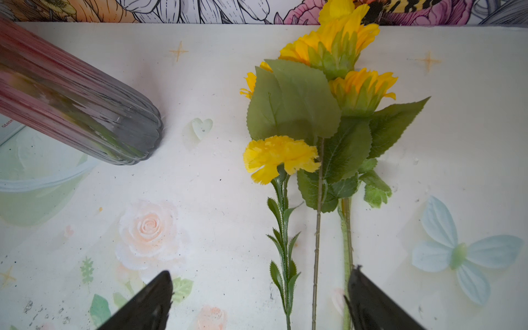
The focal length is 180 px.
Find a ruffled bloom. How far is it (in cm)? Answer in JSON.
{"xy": [266, 154], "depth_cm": 17.5}
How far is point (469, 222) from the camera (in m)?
0.222
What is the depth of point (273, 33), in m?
0.296
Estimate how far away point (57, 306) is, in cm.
27.2
